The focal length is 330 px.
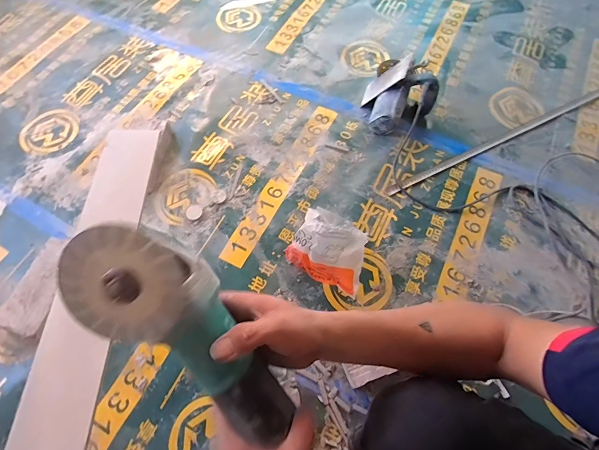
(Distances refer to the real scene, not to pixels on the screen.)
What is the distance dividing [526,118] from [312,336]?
1015 mm

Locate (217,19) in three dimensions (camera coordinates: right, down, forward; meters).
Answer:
(-0.295, -0.736, 1.181)

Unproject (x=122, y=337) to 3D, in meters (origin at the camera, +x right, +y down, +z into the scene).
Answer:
(-0.143, 0.091, 0.266)

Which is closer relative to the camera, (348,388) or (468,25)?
(348,388)

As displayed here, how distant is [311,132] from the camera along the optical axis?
962 millimetres

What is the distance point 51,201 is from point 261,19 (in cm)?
90.5

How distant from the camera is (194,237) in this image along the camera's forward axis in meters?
0.821

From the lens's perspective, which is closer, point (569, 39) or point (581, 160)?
point (581, 160)

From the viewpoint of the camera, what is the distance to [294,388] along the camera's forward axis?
0.654 metres

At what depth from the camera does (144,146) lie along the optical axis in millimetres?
618

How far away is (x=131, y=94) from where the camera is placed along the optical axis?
3.388 feet

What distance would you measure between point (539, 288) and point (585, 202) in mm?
299

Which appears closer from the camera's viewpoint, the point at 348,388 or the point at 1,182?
the point at 348,388

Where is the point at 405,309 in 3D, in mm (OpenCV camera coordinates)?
(120, 96, 372)

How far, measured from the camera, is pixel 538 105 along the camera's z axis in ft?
3.299

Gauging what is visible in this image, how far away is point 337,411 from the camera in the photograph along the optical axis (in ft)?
2.150

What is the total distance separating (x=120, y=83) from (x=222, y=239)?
66.2cm

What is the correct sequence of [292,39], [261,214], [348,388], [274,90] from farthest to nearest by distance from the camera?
1. [292,39]
2. [274,90]
3. [261,214]
4. [348,388]

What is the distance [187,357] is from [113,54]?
119.0 centimetres

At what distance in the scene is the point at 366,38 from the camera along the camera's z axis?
1126 millimetres

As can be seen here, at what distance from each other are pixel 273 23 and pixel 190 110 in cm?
46.4

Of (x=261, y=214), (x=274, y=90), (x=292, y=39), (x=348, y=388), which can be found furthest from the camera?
(x=292, y=39)

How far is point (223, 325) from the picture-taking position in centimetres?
30.5
